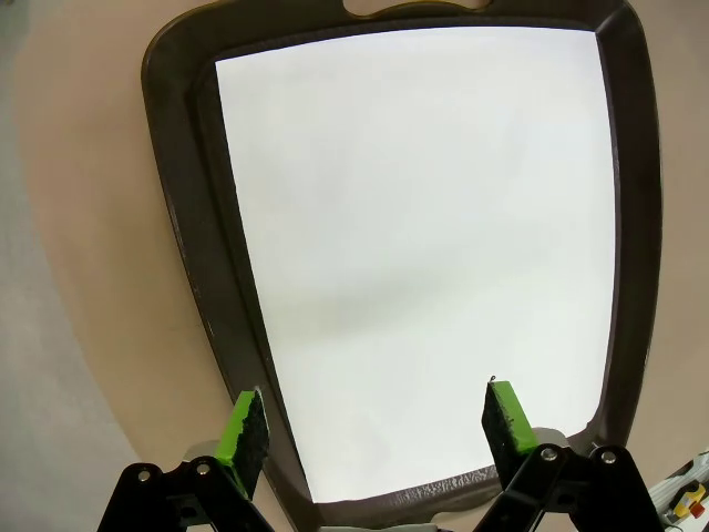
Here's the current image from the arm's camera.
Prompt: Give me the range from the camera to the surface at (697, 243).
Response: Approximately 25.9 centimetres

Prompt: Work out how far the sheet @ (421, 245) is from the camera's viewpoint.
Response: Approximately 21.9 centimetres

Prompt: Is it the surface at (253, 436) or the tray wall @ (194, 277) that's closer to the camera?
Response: The surface at (253, 436)

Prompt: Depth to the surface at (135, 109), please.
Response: Approximately 17.1 centimetres

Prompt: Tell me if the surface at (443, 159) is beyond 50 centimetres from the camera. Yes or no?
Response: No

